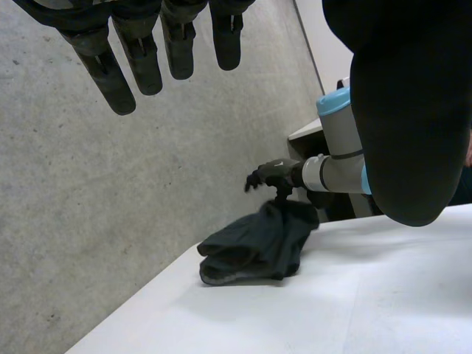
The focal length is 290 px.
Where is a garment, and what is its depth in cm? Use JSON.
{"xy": [257, 243], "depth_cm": 53.4}
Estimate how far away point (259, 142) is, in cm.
143.8
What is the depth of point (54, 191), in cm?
62.8
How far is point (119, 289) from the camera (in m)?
0.700
